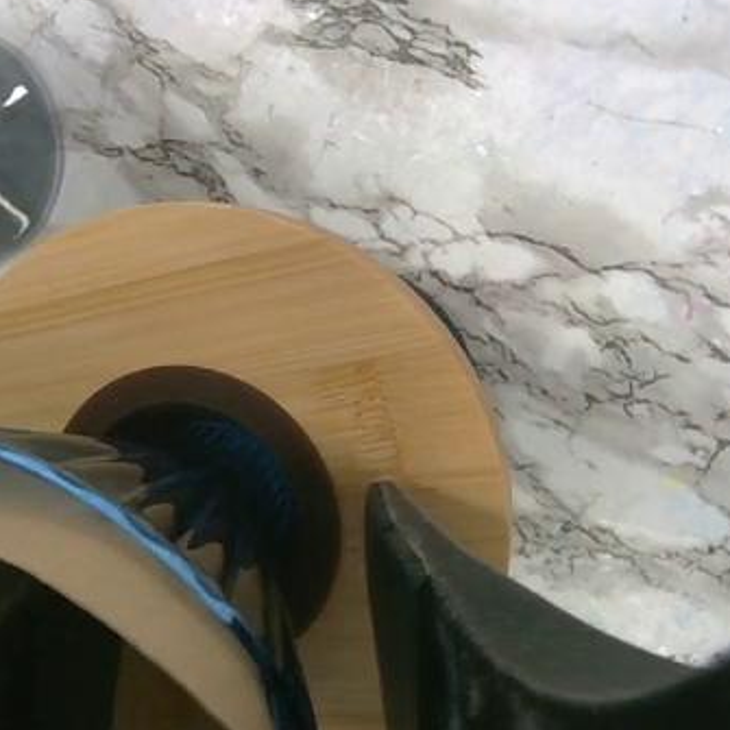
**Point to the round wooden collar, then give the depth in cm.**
(232, 330), 15.5 centimeters

